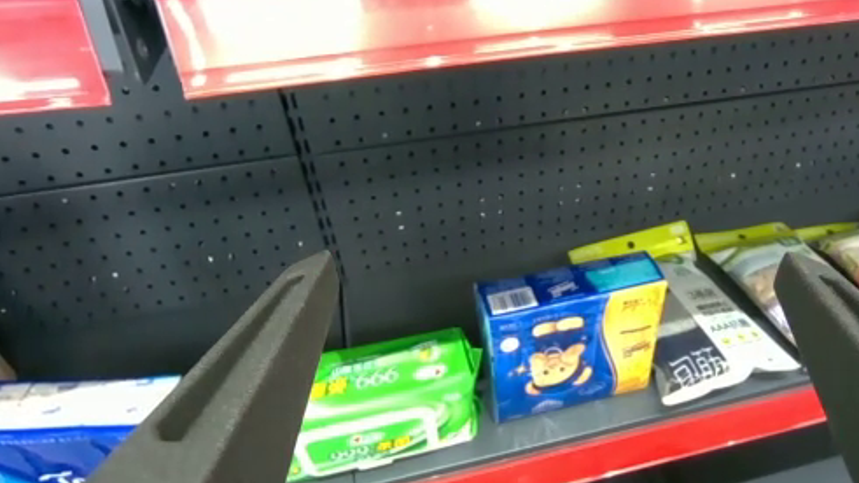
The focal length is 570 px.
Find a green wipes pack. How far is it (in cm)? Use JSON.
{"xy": [391, 410], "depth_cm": 46.1}
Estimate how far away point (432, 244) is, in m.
0.667
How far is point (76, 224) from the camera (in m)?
0.544
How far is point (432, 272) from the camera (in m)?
0.700
